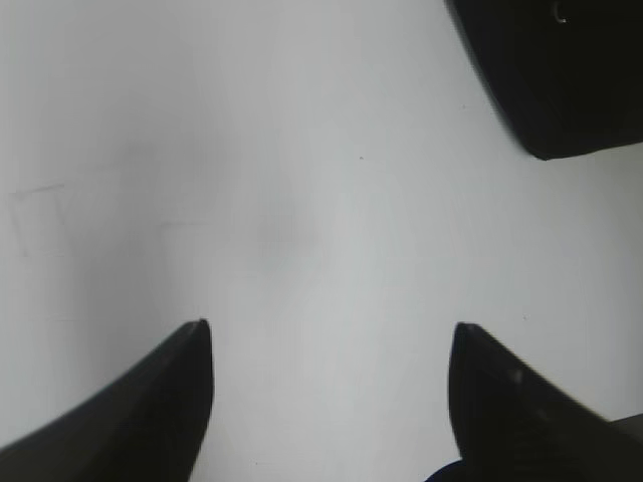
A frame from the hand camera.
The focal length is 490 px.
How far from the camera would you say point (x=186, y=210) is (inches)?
12.1 in.
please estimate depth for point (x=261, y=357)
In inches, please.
12.6 in.
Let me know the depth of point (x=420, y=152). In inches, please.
12.6 in.
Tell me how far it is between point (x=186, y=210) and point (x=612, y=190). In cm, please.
28.2 cm.
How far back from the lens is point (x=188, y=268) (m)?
0.312 m.
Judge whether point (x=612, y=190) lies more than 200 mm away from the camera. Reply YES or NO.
YES.
